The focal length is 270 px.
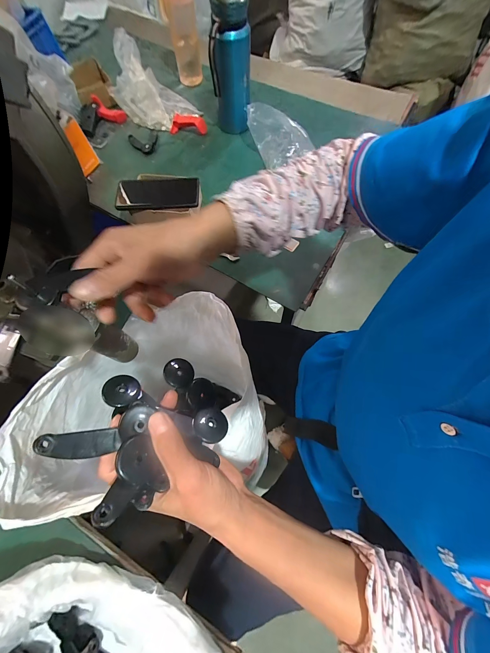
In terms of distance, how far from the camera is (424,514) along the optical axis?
0.687 feet

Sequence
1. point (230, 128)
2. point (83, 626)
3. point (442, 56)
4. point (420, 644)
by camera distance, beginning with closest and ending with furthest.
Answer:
point (420, 644) < point (83, 626) < point (230, 128) < point (442, 56)

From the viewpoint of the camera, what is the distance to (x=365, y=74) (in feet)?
4.914

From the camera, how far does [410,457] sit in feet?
0.740

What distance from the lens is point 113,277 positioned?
0.731 ft

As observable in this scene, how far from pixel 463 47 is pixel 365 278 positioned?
99.2cm

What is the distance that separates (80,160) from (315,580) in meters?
0.751

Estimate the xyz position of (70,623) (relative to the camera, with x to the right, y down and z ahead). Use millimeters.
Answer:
(-209, 356, 322)

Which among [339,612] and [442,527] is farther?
[339,612]

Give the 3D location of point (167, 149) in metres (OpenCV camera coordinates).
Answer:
(-0.183, -0.418, 0.635)

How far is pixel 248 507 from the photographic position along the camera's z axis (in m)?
0.245

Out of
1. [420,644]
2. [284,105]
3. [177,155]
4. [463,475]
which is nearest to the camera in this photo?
[463,475]

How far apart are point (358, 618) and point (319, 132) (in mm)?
981

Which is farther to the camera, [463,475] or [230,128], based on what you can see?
[230,128]

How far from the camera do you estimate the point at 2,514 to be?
0.307m

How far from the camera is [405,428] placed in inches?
9.13

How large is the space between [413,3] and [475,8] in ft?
0.937

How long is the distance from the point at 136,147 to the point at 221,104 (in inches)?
8.64

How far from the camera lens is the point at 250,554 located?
0.232 meters

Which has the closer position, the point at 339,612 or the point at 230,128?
the point at 339,612

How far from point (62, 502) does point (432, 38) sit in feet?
5.972

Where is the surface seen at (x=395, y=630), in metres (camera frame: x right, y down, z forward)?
(0.118, 0.237, 0.210)

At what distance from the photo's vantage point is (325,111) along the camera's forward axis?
2.672ft
